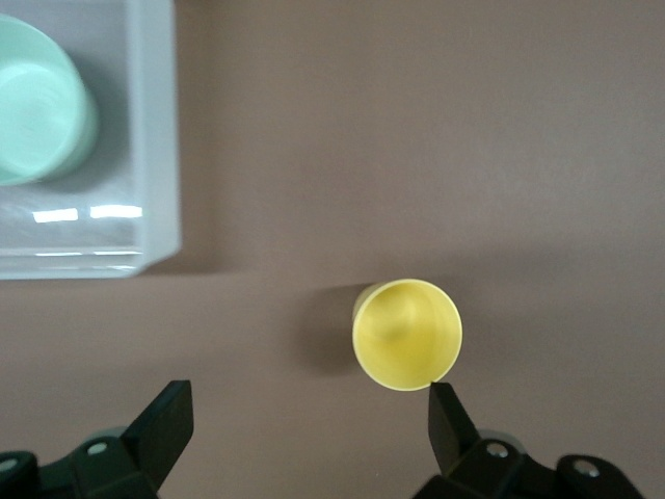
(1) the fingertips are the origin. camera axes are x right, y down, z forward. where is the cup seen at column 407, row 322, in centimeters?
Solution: (7.3, -0.2, 18.7)
